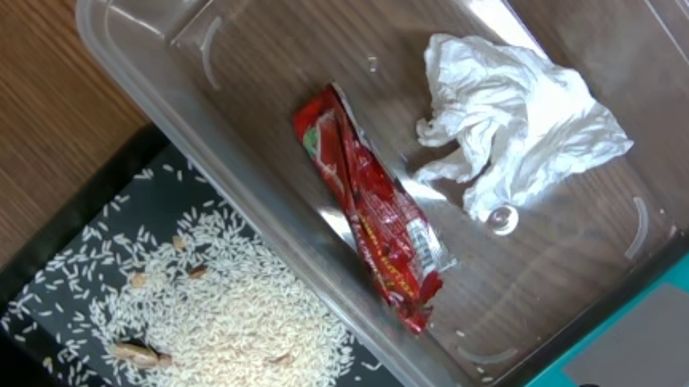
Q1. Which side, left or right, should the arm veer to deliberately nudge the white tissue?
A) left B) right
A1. B) right

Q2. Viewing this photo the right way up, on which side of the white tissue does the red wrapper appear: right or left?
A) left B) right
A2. A) left

